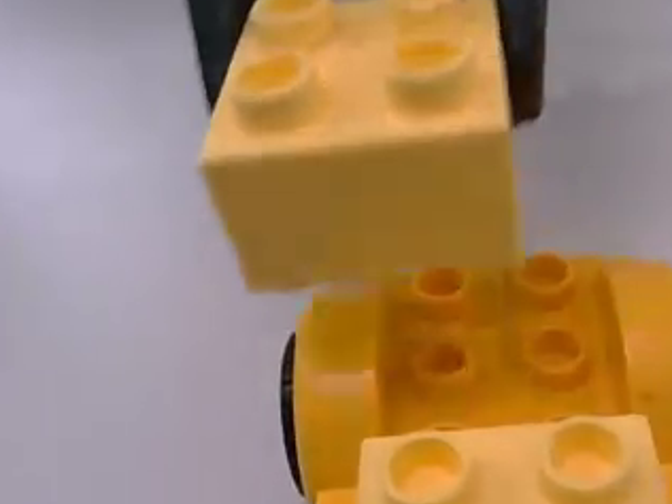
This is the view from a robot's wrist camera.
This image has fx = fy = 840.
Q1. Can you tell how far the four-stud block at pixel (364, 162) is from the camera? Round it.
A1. The four-stud block at pixel (364, 162) sits about 9cm away.

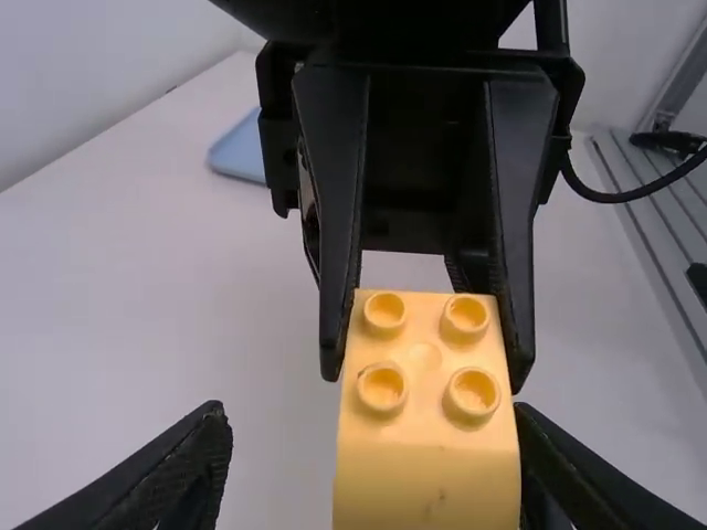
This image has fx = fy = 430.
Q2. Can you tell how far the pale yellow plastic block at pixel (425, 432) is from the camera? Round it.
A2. The pale yellow plastic block at pixel (425, 432) sits about 7cm away.

